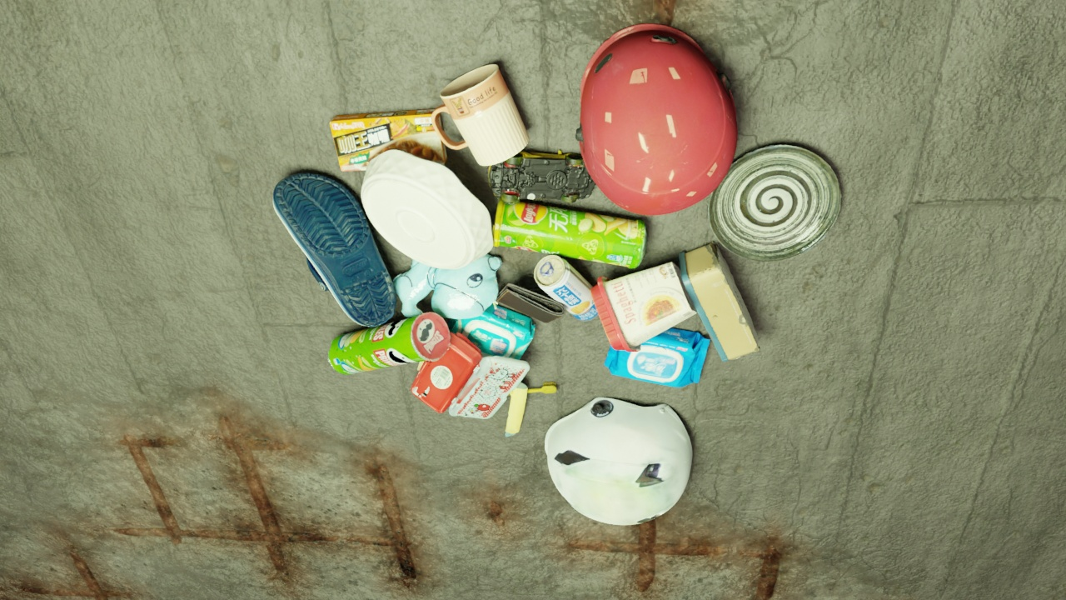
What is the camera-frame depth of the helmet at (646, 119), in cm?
96.0
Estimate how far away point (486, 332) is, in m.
1.198
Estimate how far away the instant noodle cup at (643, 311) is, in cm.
111.4
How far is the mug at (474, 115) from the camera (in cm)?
101.2
